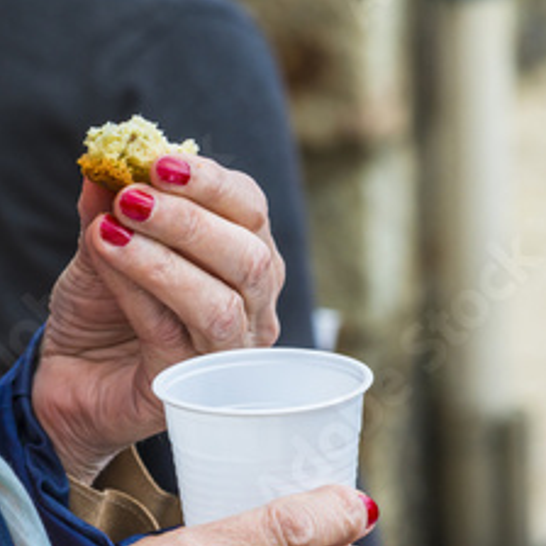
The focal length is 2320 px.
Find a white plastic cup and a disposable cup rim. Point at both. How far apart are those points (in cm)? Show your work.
White plastic cup: pixel (262, 425), depth ≈ 72.8 cm
Disposable cup rim: pixel (257, 354), depth ≈ 79.3 cm
Difference across the image ≈ 2.9 cm
Depth difference = 79.3 - 72.8 = 6.5 cm
Total distance = sqrt(difference across the image^2 + depth difference^2) = sqrt(2.9^2 + 6.5^2) = 7.1 cm
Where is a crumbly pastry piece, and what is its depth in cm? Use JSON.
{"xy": [127, 152], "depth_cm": 77.8}
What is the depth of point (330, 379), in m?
0.782
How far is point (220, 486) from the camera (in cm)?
75.6
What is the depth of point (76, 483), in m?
0.876
